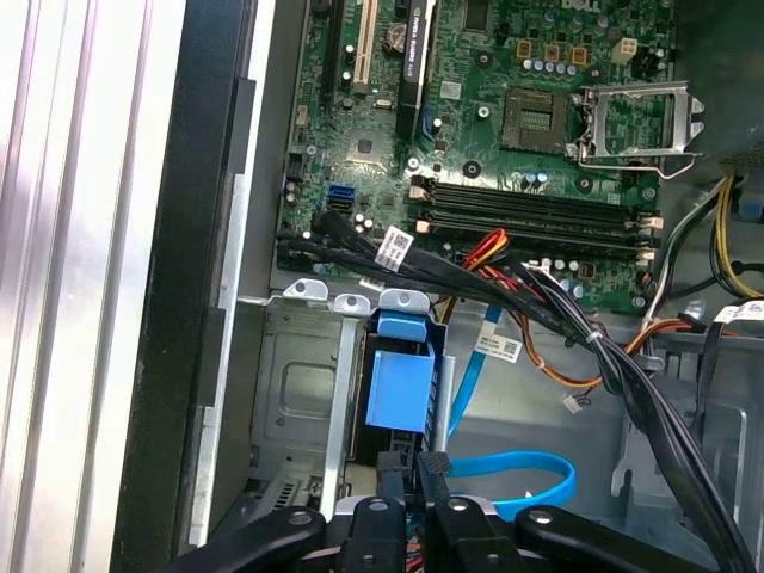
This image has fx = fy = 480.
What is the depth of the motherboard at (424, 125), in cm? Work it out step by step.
True size ≈ 23.4 cm
Edges: (295, 108), (656, 158)
Size in the image = sqrt((656 - 295)^2 + (158 - 108)^2) = 364 px
Distance from the camera = focal length * true size / size in the image = 480 * 23.4 / 364 = 30.9 cm
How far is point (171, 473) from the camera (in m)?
0.146
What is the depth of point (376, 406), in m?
0.164
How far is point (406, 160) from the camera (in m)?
0.310
